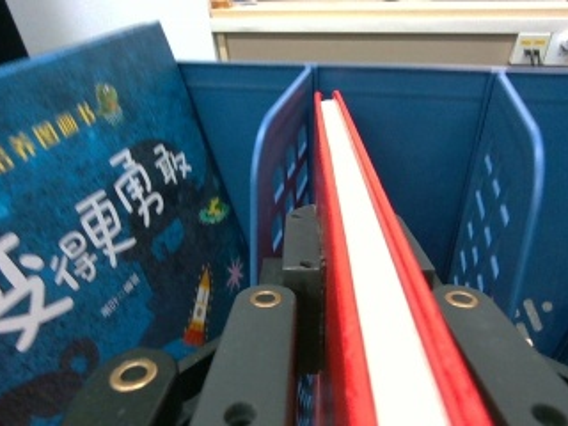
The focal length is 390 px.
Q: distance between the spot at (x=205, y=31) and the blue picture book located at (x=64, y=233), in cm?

Roughly 128.6cm in a straight line.

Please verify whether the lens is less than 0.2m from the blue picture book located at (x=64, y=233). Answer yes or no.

Yes.

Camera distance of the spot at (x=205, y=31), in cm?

126.6cm.

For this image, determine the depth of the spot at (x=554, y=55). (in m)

1.042m or so.

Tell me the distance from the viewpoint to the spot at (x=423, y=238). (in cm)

That's 21.8cm.

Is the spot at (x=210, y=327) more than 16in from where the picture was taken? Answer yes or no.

No.

